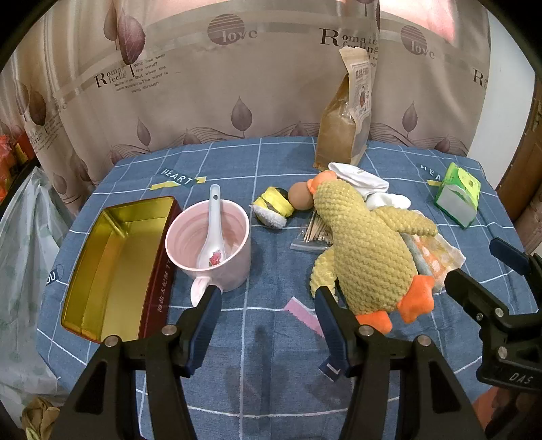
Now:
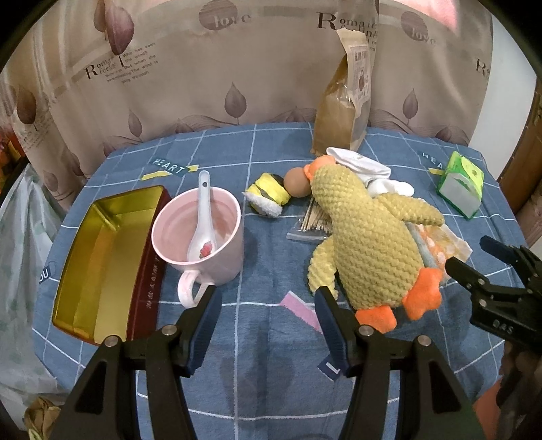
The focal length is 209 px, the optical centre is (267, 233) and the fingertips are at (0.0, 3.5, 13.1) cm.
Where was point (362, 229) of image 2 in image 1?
[360, 240]
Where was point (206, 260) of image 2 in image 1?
[216, 267]
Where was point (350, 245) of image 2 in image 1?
[349, 254]
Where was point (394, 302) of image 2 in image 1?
[390, 306]
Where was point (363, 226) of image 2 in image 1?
[361, 237]
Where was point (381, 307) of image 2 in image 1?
[377, 312]
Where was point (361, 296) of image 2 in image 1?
[359, 302]
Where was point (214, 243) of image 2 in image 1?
[223, 252]
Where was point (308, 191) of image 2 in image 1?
[310, 204]
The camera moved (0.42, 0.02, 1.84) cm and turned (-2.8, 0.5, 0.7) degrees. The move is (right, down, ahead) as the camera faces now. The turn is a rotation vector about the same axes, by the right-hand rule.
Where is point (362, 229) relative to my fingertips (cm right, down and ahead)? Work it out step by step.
Match in image 1: (360, 240)
Lens distortion: small
Without the rotation = (360, 240) rotated by (2.8, -0.5, -0.7) degrees = (358, 229)
Parallax in x = 358 - 362 = -4 px, too small to triangulate
Estimated depth ≈ 18.9 cm
Right of the camera ≈ 9.3 cm
Down from the camera ≈ -0.3 cm
Offset = (right, down, depth) - fingertips = (9.3, -0.3, 18.9) - (0.0, 3.5, 13.1) = (9.3, -3.8, 5.8) cm
Between the fingers? no
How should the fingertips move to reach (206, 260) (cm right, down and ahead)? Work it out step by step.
Match in image 1: (216, 267)
Lens distortion: small
Without the rotation = (216, 267) rotated by (2.8, -0.5, -0.7) degrees = (215, 257)
Parallax in x = 215 - 206 = 9 px, too small to triangulate
Estimated depth ≈ 17.6 cm
Right of the camera ≈ -5.3 cm
Down from the camera ≈ 2.4 cm
Offset = (right, down, depth) - fingertips = (-5.3, 2.4, 17.6) - (0.0, 3.5, 13.1) = (-5.3, -1.1, 4.5) cm
Between the fingers? no
